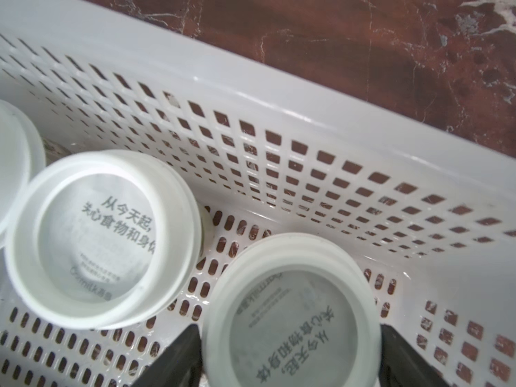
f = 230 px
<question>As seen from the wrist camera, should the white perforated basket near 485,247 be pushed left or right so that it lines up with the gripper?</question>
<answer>left</answer>
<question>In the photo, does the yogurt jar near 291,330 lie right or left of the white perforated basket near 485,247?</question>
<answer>left</answer>
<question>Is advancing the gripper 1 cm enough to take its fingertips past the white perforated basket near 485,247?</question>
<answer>no</answer>
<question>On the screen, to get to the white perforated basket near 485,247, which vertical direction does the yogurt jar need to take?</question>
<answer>up</answer>
